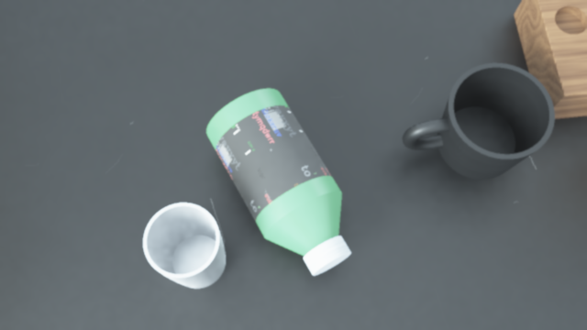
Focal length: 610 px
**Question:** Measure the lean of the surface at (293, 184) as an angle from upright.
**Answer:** 89 degrees

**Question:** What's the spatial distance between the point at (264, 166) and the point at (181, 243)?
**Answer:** 4 inches

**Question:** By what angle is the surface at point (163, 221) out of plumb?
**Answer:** 2 degrees

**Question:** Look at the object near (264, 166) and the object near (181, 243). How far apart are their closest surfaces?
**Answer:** 1 inch

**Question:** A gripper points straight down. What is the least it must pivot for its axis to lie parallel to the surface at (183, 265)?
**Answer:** 90 degrees

